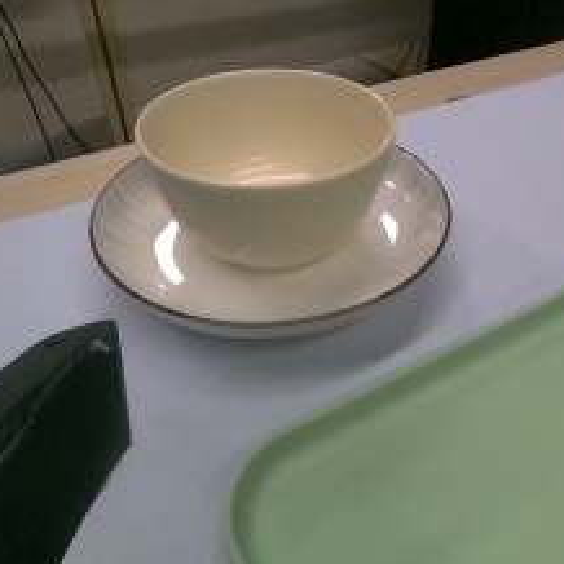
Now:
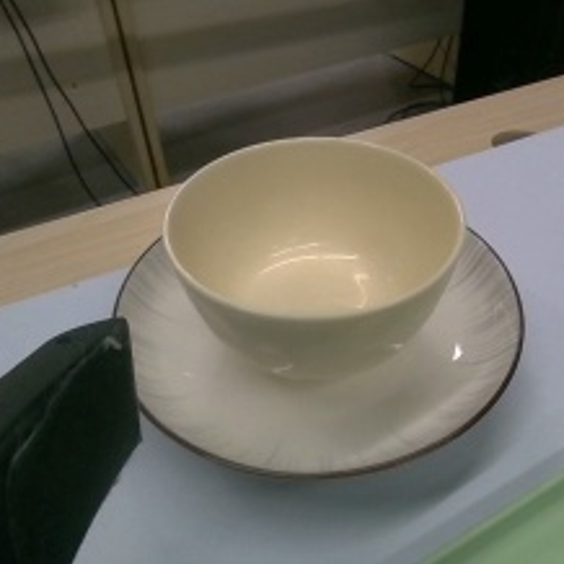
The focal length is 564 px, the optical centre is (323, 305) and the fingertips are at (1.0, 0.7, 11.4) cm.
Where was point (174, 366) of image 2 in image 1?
[148, 262]
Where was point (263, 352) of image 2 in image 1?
[224, 232]
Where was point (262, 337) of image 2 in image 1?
[221, 213]
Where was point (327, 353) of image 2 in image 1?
[278, 229]
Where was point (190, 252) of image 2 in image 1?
[159, 148]
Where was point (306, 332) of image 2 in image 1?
[258, 202]
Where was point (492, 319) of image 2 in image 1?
[427, 223]
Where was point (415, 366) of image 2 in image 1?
[360, 263]
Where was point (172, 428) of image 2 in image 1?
[147, 297]
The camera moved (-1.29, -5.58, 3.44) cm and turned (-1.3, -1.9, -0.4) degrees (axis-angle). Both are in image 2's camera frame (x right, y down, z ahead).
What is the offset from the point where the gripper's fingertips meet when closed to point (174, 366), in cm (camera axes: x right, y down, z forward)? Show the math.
Match in image 1: (148, 262)
Lens distortion: small
Without the rotation = (148, 262) rotated by (1.3, 1.9, 0.4) degrees = (168, 248)
Shift in y = 248 - 366 = -118 px
Pixels from centre = 248 - 305 = -57 px
Depth = (focal length * move down - pixels from centre * move ahead) / shift = (564 * (-5.58) - (-57) * 3.44) / (-118) = (-3147.12 - (-196.08)) / (-118) = -2951.04 / (-118) = 25.0 cm
Right of the camera = (x - centre x) * depth / focal length = (174 - 323) * 25.0 / 564 = -6.6 cm
Down from the camera = (y - centre y) * depth / focal length = (366 - 305) * 25.0 / 564 = 2.7 cm
From the fingertips = (right, down, depth) - fingertips = (-6.6, 2.7, 25.0) - (1.0, 0.7, 11.4) = (-7.6, 2.0, 13.6) cm
Between the fingers? no
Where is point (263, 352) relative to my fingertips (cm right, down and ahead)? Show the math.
Match in image 1: (224, 232)
Lens distortion: small
Without the rotation = (224, 232) rotated by (1.3, 1.9, 0.4) degrees = (243, 219)
Shift in y = 219 - 352 = -133 px
Pixels from centre = 219 - 305 = -86 px
Depth = (focal length * move down - pixels from centre * move ahead) / shift = (564 * (-5.58) - (-86) * 3.44) / (-133) = (-3147.12 - (-295.84)) / (-133) = -2851.28 / (-133) = 21.4 cm
Right of the camera = (x - centre x) * depth / focal length = (263 - 323) * 21.4 / 564 = -2.3 cm
Down from the camera = (y - centre y) * depth / focal length = (352 - 305) * 21.4 / 564 = 1.8 cm
From the fingertips = (right, down, depth) - fingertips = (-2.3, 1.8, 21.4) - (1.0, 0.7, 11.4) = (-3.3, 1.1, 10.0) cm
Between the fingers? no
